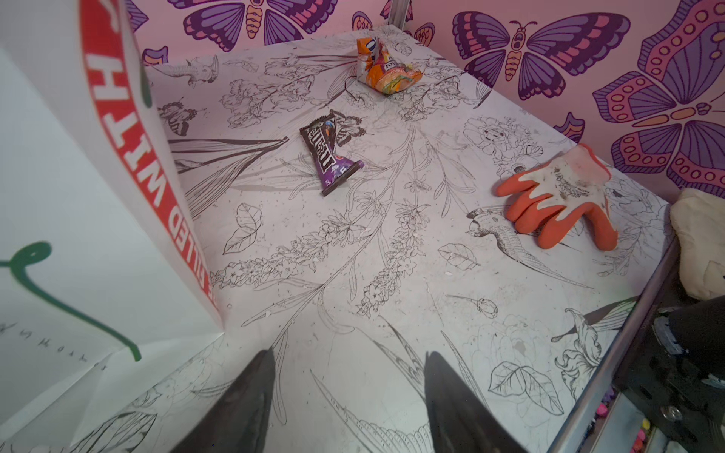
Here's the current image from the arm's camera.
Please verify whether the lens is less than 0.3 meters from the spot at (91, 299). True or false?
true
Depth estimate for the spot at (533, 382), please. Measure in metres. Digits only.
0.236
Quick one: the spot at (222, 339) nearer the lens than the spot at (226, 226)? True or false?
true
